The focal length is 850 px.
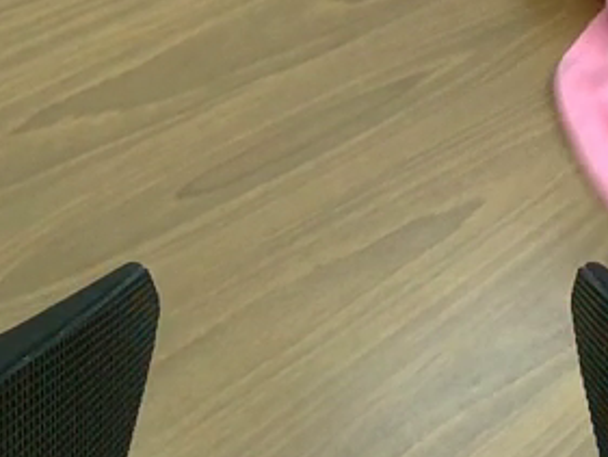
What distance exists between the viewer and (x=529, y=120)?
45.6cm

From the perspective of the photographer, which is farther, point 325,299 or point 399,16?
point 399,16

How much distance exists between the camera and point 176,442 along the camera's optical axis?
365 mm

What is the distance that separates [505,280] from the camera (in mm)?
409

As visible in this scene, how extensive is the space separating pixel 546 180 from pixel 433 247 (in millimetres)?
77

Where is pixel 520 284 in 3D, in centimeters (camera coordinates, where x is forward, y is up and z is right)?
(40.9, -2.8, 10.6)

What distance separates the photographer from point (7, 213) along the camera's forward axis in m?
0.410

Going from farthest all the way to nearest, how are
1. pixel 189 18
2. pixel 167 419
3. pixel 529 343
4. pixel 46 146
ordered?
pixel 189 18 > pixel 46 146 > pixel 529 343 > pixel 167 419

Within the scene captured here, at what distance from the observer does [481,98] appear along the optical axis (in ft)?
1.509

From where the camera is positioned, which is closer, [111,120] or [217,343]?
[217,343]

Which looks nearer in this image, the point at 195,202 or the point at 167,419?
the point at 167,419

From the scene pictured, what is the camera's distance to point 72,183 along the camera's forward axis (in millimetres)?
420

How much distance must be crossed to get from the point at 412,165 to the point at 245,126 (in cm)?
8.8

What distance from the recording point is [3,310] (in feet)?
1.272

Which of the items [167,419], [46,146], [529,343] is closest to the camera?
[167,419]

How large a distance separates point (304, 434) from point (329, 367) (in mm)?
32

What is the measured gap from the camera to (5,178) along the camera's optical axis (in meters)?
0.419

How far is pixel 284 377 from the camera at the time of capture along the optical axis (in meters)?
0.381

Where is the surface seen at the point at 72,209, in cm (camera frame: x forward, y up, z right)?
(41.3, 1.0, -10.8)

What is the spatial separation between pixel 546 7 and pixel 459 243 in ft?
0.581

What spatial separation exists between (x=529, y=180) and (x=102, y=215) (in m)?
0.215

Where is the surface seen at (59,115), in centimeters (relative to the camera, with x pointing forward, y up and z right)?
(43.7, 5.7, -12.2)
